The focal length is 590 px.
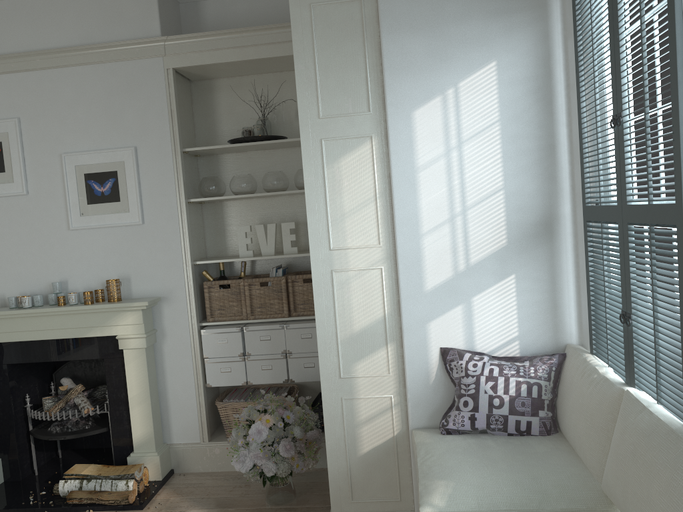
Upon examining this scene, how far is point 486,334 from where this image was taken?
2.68 meters

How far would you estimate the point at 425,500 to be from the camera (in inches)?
79.8

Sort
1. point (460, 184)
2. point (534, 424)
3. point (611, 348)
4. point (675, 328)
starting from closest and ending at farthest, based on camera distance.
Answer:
point (675, 328) → point (611, 348) → point (534, 424) → point (460, 184)

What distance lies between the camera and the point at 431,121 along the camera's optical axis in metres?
2.63

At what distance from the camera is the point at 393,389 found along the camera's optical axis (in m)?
2.77

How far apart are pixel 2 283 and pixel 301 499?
244cm

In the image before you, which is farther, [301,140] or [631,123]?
[301,140]

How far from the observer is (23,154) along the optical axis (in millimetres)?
3875

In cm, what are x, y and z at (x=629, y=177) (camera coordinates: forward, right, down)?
(191, 93, -26)

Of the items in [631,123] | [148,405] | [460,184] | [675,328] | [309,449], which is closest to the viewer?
[675,328]

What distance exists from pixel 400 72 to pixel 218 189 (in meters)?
1.69

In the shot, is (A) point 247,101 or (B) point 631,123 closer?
(B) point 631,123

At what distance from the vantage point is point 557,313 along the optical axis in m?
2.64

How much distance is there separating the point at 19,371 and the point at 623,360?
12.2ft

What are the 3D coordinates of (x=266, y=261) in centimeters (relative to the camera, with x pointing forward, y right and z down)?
(416, -53, 4)

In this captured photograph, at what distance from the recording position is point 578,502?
1.94m

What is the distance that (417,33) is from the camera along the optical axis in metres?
2.61

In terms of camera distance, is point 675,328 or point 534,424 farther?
point 534,424

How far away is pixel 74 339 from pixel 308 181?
2.10 metres

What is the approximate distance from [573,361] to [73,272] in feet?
10.2

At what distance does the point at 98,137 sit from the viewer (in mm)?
3818

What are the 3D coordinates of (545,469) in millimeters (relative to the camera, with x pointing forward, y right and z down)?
(2118, 730, 765)

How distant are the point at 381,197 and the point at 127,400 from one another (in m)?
2.26
